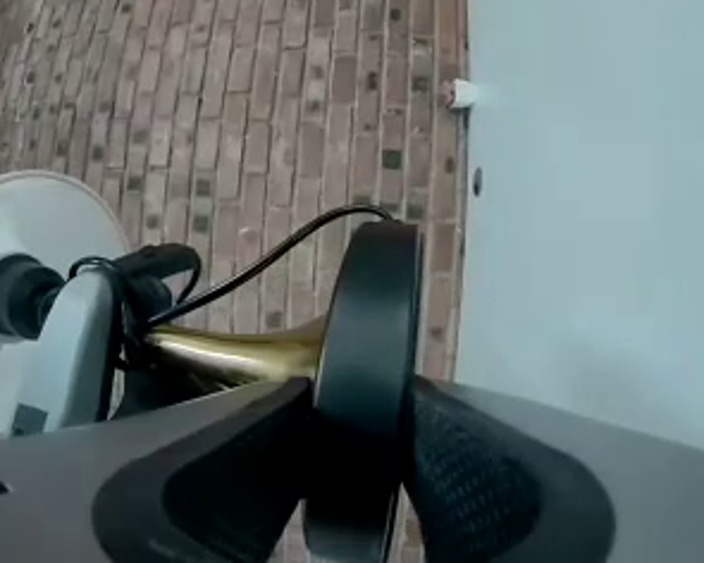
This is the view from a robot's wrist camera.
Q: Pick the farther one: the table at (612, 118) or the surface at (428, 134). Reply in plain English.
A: Between the table at (612, 118) and the surface at (428, 134), the more distant from the lens is the surface at (428, 134).
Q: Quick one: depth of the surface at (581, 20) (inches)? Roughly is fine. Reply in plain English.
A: The surface at (581, 20) has a depth from the camera of 12 in.
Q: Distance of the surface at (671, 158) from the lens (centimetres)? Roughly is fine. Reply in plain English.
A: The surface at (671, 158) is at a depth of 22 cm.
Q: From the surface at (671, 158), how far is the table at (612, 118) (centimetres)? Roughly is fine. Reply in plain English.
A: Taking depth into account, the surface at (671, 158) and the table at (612, 118) are 9 cm apart.
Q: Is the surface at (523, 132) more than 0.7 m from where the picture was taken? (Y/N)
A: N.
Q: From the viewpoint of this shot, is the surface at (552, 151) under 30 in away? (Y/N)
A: Y.
